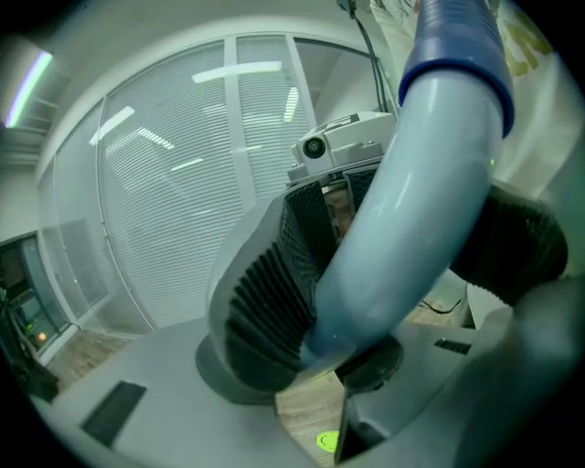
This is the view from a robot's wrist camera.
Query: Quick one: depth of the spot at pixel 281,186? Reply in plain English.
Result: In this image, the depth of the spot at pixel 281,186 is roughly 82.6 cm.
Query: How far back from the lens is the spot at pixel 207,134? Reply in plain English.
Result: The distance between the lens and the spot at pixel 207,134 is 65.9 cm.
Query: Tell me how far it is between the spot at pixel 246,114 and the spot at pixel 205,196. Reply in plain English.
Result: The distance from the spot at pixel 246,114 to the spot at pixel 205,196 is 57.5 cm.
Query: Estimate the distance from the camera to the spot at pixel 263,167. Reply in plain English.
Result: The range from the camera to the spot at pixel 263,167 is 77.9 cm.
